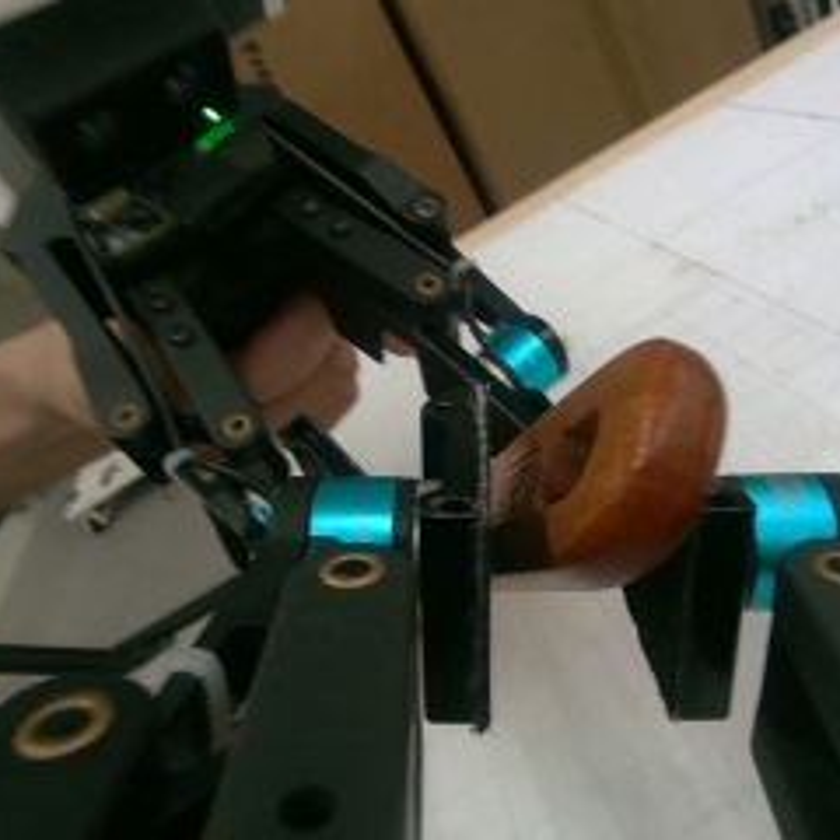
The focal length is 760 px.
The span of the dark wooden handle along its longest direction is 32 mm.
The image puts the dark wooden handle at a depth of 76 mm.
